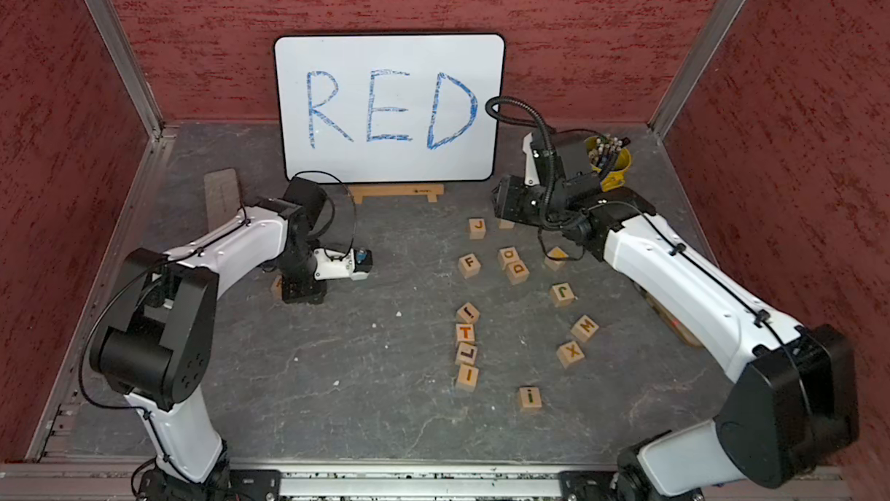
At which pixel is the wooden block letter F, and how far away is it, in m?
(470, 266), 0.967 m
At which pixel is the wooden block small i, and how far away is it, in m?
(530, 397), 0.823 m
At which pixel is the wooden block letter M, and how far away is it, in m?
(585, 327), 0.899 m
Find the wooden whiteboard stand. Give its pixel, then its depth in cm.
(359, 192), 104.6 cm
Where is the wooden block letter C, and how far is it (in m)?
(561, 294), 0.932 m
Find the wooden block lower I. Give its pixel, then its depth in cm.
(469, 374), 84.3 cm
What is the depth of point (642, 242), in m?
0.553
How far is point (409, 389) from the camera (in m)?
0.857
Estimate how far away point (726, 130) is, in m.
1.037
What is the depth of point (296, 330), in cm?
92.0
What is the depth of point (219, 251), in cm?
56.0
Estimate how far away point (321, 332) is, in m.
0.918
